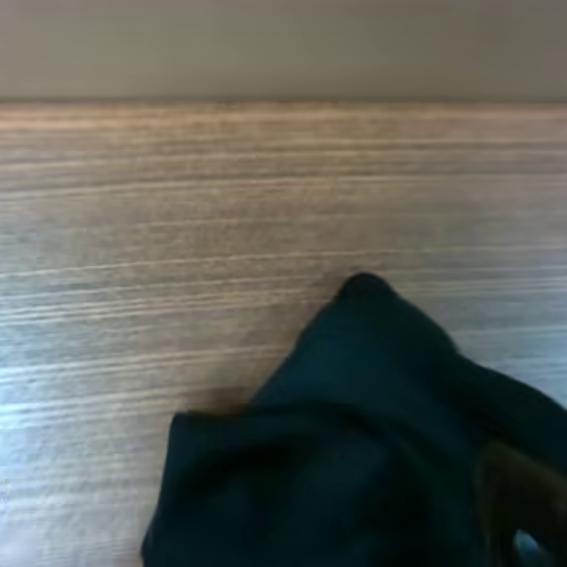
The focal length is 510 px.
Query: What advance is still needed to bring the fingertips level with the black garment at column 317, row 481 in centimetres?
Result: Approximately 6.1 cm.
Query: Lateral shift needed to align the end effector with the black garment in centimetres?
Result: For the black garment: 2.9 cm right.
Query: Give the vertical distance between the gripper's pointing direction and the black garment in the hand-mounted camera view. In centimetres, please.
Result: About 6.9 cm down.
